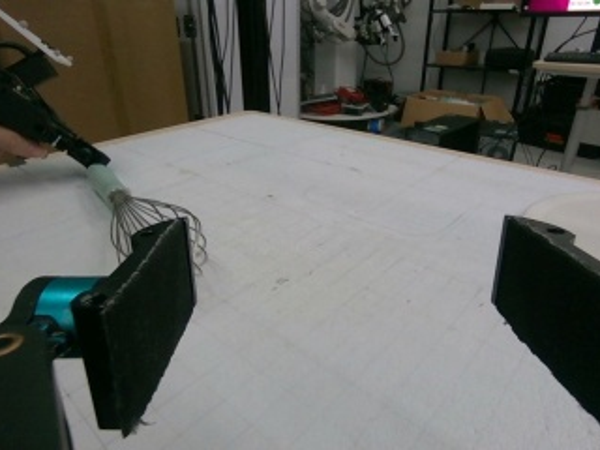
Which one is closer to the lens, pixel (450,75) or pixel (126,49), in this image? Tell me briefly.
Should be pixel (126,49).
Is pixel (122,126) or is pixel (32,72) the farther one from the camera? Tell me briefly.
pixel (122,126)
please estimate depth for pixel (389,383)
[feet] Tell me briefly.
I'd say 0.7 ft.
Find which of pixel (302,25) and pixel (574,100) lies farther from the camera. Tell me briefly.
Farther: pixel (302,25)
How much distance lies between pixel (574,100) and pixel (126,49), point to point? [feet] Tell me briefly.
My estimate is 8.2 ft.
